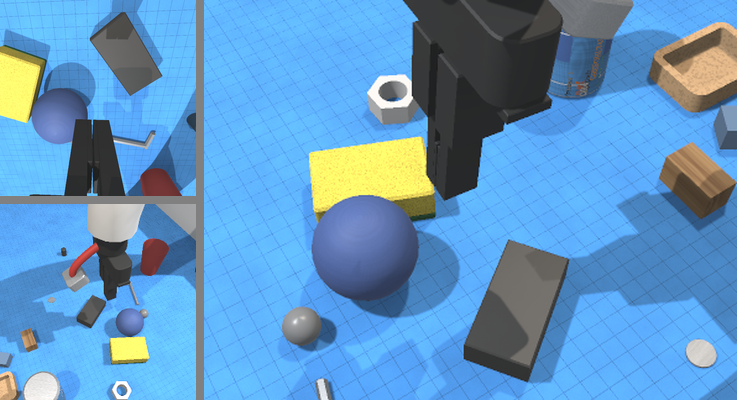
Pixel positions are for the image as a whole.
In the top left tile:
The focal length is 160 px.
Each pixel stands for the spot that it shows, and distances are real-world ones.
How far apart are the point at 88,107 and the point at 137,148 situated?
12.3 centimetres

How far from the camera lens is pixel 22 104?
0.203m

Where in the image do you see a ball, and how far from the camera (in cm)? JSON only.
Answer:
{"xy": [58, 115], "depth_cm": 17.4}

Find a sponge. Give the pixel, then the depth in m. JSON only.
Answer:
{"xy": [14, 82], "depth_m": 0.188}

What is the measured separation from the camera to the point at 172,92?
244 millimetres

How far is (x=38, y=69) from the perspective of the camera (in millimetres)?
183

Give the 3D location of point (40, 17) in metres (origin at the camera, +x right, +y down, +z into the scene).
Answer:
(-0.069, -0.098, 0.187)

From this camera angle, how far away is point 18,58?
17.7 centimetres

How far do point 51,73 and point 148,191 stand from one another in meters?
0.262

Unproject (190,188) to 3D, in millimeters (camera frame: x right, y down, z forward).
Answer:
(196, 192, 355)

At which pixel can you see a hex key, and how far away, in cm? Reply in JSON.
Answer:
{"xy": [135, 143], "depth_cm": 28.1}

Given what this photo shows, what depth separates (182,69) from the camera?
22.8 cm

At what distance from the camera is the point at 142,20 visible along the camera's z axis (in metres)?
0.196

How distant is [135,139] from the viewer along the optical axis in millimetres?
284

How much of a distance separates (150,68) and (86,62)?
82 mm

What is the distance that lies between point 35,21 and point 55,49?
0.040 m

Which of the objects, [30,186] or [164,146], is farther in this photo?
[30,186]

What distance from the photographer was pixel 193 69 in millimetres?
228

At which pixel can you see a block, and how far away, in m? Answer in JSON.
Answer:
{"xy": [126, 54], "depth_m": 0.188}

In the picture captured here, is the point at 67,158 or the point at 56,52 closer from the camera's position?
the point at 56,52

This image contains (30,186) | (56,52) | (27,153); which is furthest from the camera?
(30,186)
